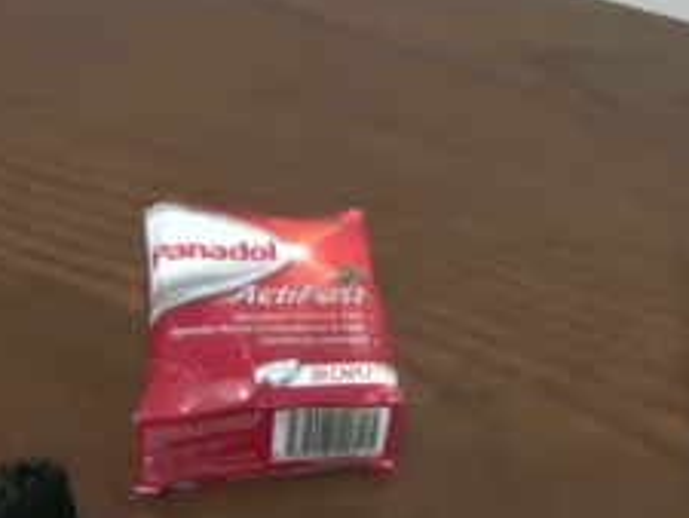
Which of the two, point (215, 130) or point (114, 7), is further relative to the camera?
point (114, 7)

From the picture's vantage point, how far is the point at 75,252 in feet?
1.20

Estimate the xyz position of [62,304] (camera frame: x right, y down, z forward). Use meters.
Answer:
(-0.088, 0.014, 0.345)

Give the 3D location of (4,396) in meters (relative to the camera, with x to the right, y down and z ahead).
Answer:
(-0.096, 0.039, 0.315)

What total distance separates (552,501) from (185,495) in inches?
4.14

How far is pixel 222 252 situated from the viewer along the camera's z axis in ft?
1.03

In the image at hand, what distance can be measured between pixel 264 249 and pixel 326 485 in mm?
73

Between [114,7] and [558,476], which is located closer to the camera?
[558,476]

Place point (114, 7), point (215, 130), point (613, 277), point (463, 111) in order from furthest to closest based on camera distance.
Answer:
1. point (114, 7)
2. point (463, 111)
3. point (215, 130)
4. point (613, 277)

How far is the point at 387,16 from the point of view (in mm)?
529

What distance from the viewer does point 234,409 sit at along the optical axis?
0.909 ft

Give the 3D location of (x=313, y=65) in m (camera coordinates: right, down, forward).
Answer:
(-0.014, -0.093, 0.484)

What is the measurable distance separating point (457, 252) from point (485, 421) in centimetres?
8.3

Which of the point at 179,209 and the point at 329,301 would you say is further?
the point at 179,209

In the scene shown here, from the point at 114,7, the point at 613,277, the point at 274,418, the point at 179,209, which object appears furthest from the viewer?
the point at 114,7

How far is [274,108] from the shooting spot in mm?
451

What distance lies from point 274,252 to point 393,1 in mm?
272

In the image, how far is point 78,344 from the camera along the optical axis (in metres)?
0.33

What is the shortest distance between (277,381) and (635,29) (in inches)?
14.63

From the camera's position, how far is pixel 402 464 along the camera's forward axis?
1.006 ft

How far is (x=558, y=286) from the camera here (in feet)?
1.23

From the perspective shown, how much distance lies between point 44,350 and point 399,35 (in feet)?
0.86

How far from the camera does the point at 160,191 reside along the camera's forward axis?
1.300ft
